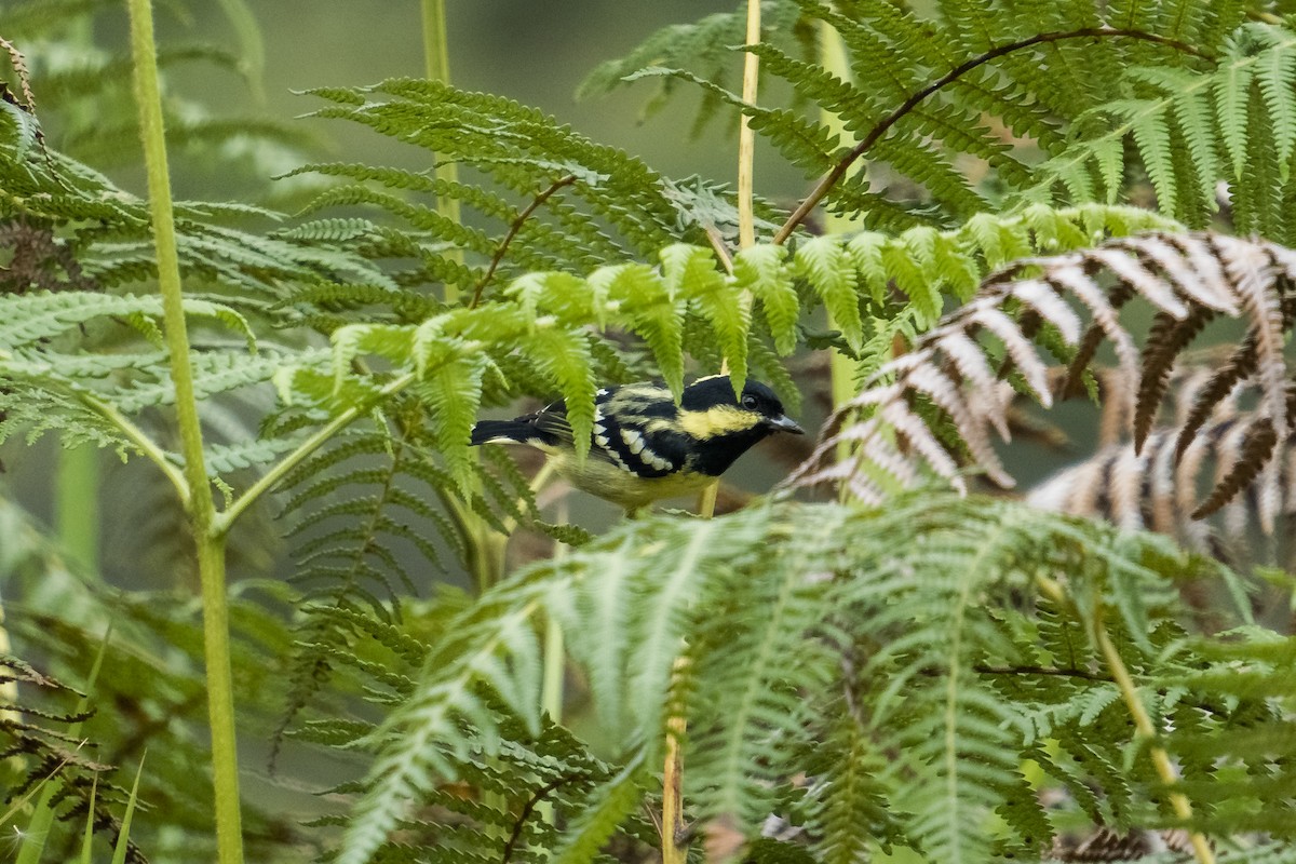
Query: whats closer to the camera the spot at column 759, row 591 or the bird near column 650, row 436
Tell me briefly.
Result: The closer one is the spot at column 759, row 591.
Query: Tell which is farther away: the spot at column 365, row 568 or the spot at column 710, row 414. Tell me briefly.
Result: The spot at column 710, row 414 is farther.
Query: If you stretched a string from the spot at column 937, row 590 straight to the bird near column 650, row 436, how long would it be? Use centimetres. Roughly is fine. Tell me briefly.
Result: My estimate is 30 centimetres.
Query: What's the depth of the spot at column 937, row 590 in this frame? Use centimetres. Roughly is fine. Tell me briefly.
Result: Around 31 centimetres.
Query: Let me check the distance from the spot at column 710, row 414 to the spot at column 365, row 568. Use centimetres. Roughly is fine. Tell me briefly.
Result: ~17 centimetres
